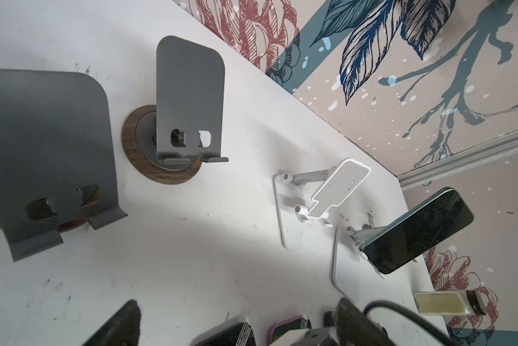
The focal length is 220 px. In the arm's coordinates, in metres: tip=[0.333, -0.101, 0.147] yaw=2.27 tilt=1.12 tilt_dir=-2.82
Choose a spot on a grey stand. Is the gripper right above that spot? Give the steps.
Grey stand: at (29, 152)
Spot straight below the gripper: (140, 312)
Error right in the image ≈ -0.098 m
Error up in the image ≈ 0.075 m
Image right, in the arm's axes = (cos(yaw), sin(yaw)) = (cos(2.27), sin(2.27)) = (-0.644, 0.765)
Image up, in the arm's axes = (-sin(yaw), cos(yaw)) = (-0.765, -0.644)
Move = error right · image right + error up · image up = -0.098 · (-0.644, 0.765) + 0.075 · (-0.765, -0.644) = (0.006, -0.123) m
New position = tip + move = (0.333, -0.101) + (0.006, -0.123) = (0.339, -0.224) m
Distance to move = √(0.006² + (-0.123)²) = 0.123 m
Lined up (within 0.02 m)? 0.123 ≥ 0.02, so no
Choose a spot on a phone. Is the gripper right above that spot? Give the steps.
Phone: at (418, 227)
Spot straight below the gripper: (140, 312)
Error right in the image ≈ 0.338 m
Error up in the image ≈ 0.102 m
Image right, in the arm's axes = (cos(yaw), sin(yaw)) = (cos(2.27), sin(2.27)) = (-0.644, 0.765)
Image up, in the arm's axes = (-sin(yaw), cos(yaw)) = (-0.765, -0.644)
Move = error right · image right + error up · image up = 0.338 · (-0.644, 0.765) + 0.102 · (-0.765, -0.644) = (-0.296, 0.193) m
New position = tip + move = (0.333, -0.101) + (-0.296, 0.193) = (0.037, 0.092) m
Distance to move = √((-0.296)² + 0.193²) = 0.353 m
Lined up (within 0.02 m)? 0.353 ≥ 0.02, so no
